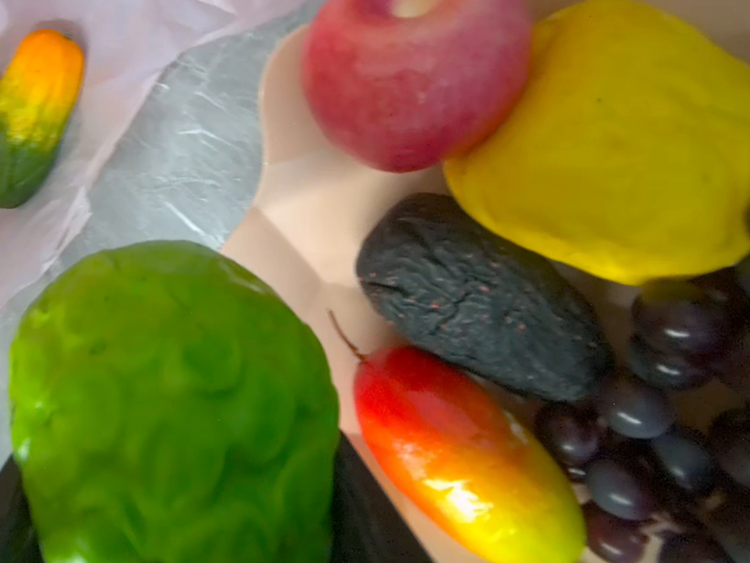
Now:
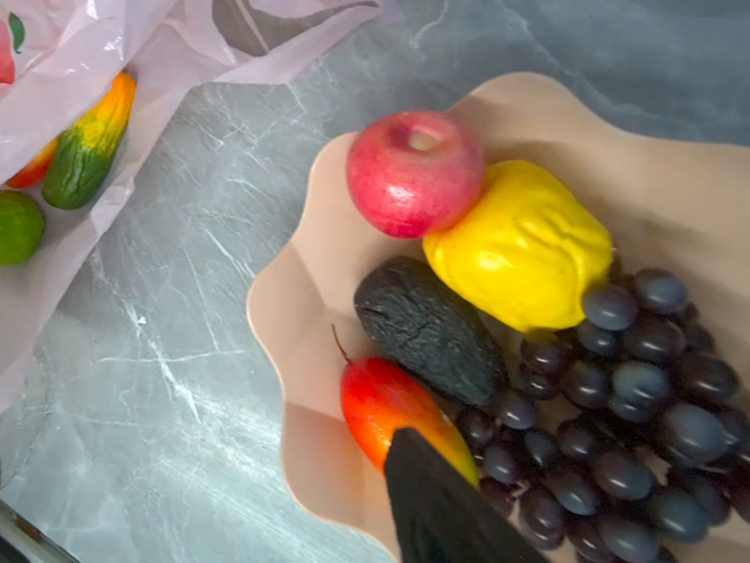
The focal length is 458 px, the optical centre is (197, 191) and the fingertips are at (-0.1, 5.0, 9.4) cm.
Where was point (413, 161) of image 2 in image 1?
[397, 39]
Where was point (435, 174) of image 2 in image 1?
[439, 53]
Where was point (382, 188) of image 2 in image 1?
[353, 98]
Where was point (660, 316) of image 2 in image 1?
out of view
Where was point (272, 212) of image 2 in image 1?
[241, 163]
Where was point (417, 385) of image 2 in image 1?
[465, 384]
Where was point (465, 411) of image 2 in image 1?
[548, 411]
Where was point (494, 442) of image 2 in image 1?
[602, 455]
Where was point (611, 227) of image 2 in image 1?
out of view
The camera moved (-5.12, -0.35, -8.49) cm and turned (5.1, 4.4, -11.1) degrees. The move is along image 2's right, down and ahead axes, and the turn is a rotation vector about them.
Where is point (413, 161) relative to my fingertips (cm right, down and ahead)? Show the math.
In image 1: (397, 39)
Lens distortion: small
Corrected for the turn = (397, 39) rotated by (-5.1, -4.4, 11.1) degrees = (373, 122)
Parallax in x = 373 - 413 = -40 px
Pixels from centre = 373 - 197 = 176 px
Depth = (focal length * move right - pixels from centre * move ahead) / parallax = (458 * (-5.12) - 176 * (-8.49)) / (-40) = (-2344.96 - (-1494.24)) / (-40) = -850.72 / (-40) = 21.3 cm
Right of the camera = (x - centre x) * depth / focal length = (413 - 197) * 21.3 / 458 = 10.0 cm
Down from the camera = (y - centre y) * depth / focal length = (161 - 191) * 21.3 / 458 = -1.4 cm
Offset = (right, down, depth) - fingertips = (10.0, -1.4, 21.3) - (-0.1, 5.0, 9.4) = (10.1, -6.4, 11.9) cm
Between the fingers? no
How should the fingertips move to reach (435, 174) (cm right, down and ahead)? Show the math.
In image 1: (439, 53)
Lens distortion: small, but non-square pixels can throw off triangulation
Depth ≈ 20.8 cm
Right of the camera = (x - centre x) * depth / focal length = (435 - 197) * 20.8 / 458 = 10.8 cm
Down from the camera = (y - centre y) * depth / focal length = (174 - 191) * 20.8 / 458 = -0.8 cm
Offset = (right, down, depth) - fingertips = (10.8, -0.8, 20.8) - (-0.1, 5.0, 9.4) = (10.9, -5.8, 11.4) cm
Between the fingers? no
